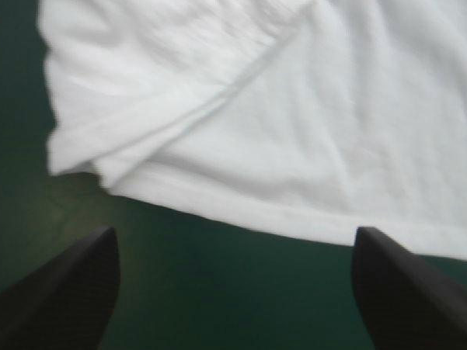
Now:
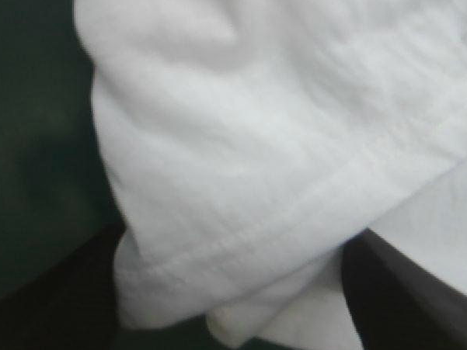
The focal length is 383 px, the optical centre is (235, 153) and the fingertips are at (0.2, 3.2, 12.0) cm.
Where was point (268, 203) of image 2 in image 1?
[127, 104]
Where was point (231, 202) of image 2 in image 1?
[108, 104]
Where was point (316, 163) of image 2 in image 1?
[156, 88]
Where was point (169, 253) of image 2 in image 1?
[76, 126]
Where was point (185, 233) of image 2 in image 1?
[84, 116]
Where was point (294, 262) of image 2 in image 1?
[140, 132]
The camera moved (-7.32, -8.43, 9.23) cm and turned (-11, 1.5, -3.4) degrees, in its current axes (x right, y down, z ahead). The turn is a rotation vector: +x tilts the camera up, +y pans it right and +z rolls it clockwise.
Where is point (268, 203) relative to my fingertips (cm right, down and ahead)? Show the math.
Match in image 1: (127, 104)
Lens distortion: small
With the camera's turn undone = (127, 104) rotated by (11, -1.5, 3.4) degrees = (116, 19)
Disparity in y = 19 - 203 = -184 px
Pixels from centre = 19 - 153 = -134 px
Depth = (focal length * move down - pixels from centre * move ahead) / disparity = (383 * (-8.43) - (-134) * 9.23) / (-184) = (-3228.69 - (-1236.82)) / (-184) = -1991.87 / (-184) = 10.8 cm
Right of the camera = (x - centre x) * depth / focal length = (268 - 235) * 10.8 / 383 = 0.9 cm
Down from the camera = (y - centre y) * depth / focal length = (203 - 153) * 10.8 / 383 = 1.4 cm
Offset = (right, down, depth) - fingertips = (0.9, 1.4, 10.8) - (0.2, 3.2, 12.0) = (0.7, -1.8, -1.2) cm
Would the fingertips close on that exact spot? no
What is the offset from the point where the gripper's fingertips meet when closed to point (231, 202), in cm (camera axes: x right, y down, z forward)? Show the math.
Match in image 1: (108, 104)
Lens distortion: small
With the camera's turn undone = (108, 104) rotated by (11, -1.5, 3.4) degrees = (96, 17)
Disparity in y = 17 - 202 = -185 px
Pixels from centre = 17 - 153 = -136 px
Depth = (focal length * move down - pixels from centre * move ahead) / disparity = (383 * (-8.43) - (-136) * 9.23) / (-185) = (-3228.69 - (-1255.28)) / (-185) = -1973.41 / (-185) = 10.7 cm
Right of the camera = (x - centre x) * depth / focal length = (231 - 235) * 10.7 / 383 = -0.1 cm
Down from the camera = (y - centre y) * depth / focal length = (202 - 153) * 10.7 / 383 = 1.4 cm
Offset = (right, down, depth) - fingertips = (-0.1, 1.4, 10.7) - (0.2, 3.2, 12.0) = (-0.3, -1.8, -1.3) cm
Would the fingertips close on that exact spot? no
